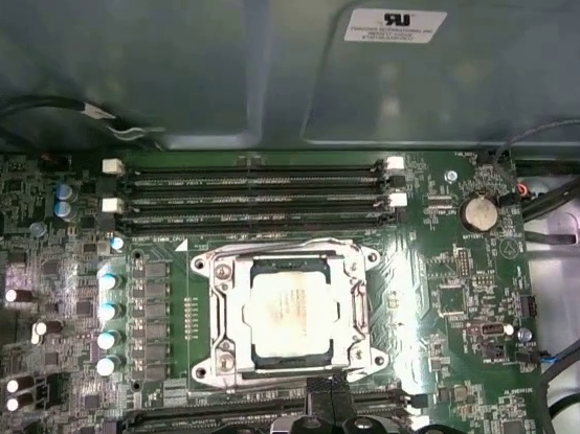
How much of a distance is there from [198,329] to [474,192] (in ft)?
0.568

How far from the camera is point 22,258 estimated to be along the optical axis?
213 mm

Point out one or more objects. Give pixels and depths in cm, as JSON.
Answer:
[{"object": "green motherboard", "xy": [464, 291], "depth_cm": 23.3}, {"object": "cpu cover", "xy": [361, 309], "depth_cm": 22.0}]

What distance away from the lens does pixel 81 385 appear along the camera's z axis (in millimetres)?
205

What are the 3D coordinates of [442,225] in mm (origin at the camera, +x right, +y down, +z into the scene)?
(89, 5, 239)

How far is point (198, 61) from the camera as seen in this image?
15.4cm

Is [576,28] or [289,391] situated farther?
[289,391]

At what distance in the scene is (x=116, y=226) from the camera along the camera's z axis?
8.13 inches

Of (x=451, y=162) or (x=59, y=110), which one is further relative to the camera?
(x=451, y=162)

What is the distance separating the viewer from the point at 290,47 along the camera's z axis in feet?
0.478

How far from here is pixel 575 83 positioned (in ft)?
0.575

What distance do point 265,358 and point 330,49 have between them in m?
0.149

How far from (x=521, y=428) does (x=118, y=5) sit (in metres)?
0.272

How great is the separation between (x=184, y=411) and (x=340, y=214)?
0.130 m

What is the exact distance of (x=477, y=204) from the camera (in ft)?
0.778

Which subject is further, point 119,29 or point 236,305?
point 236,305

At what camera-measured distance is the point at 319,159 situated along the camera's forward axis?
238 millimetres

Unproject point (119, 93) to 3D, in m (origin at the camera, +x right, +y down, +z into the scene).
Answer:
(-0.071, -0.052, 0.178)
